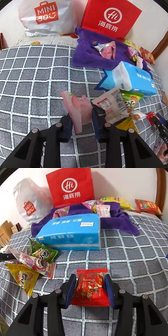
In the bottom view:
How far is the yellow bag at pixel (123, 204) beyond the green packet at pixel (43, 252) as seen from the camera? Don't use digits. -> sixteen centimetres
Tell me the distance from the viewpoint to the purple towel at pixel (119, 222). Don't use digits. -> twenty centimetres
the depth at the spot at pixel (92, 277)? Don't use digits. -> ten centimetres
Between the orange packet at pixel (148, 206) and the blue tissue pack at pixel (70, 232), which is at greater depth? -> the orange packet
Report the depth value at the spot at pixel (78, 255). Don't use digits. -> eighteen centimetres
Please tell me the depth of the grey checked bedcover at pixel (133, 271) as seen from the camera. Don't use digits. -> thirteen centimetres
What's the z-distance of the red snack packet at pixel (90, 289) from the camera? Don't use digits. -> nine centimetres
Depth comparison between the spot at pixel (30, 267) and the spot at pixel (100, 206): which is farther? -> the spot at pixel (100, 206)
